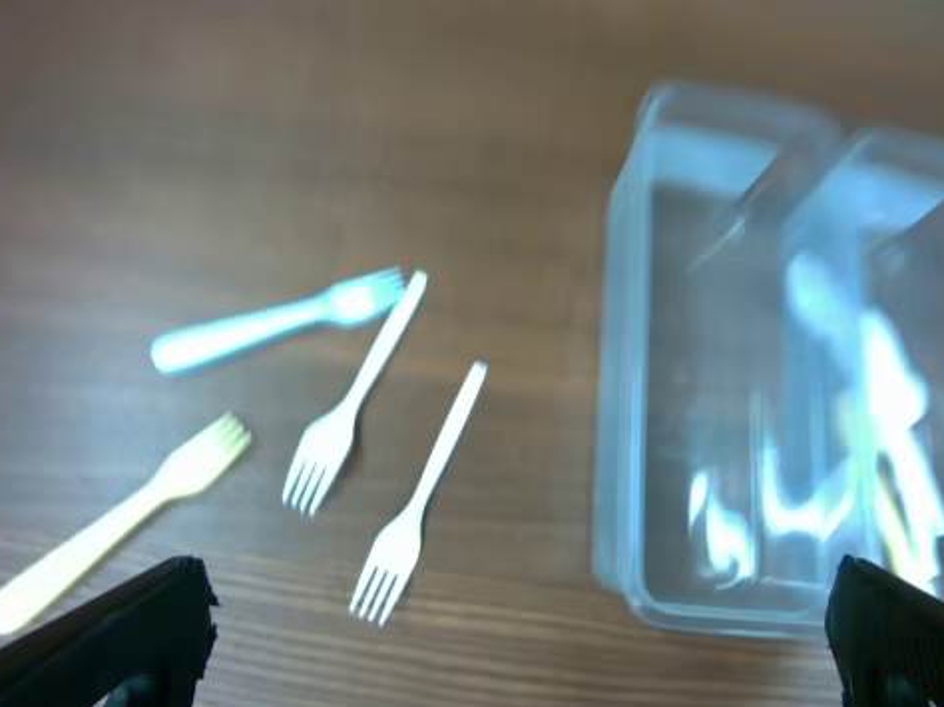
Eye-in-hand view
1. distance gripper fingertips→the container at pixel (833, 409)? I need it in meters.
0.426 meters.
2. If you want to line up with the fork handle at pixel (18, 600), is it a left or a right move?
Left.
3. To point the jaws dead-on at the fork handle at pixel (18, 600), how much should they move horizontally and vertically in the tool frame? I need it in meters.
Left by 0.270 meters, down by 0.194 meters.
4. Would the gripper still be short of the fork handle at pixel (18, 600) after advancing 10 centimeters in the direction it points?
Yes.
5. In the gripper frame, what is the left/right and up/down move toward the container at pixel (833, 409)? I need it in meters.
Right by 0.221 meters, down by 0.161 meters.
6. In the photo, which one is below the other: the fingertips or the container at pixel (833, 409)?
The fingertips.
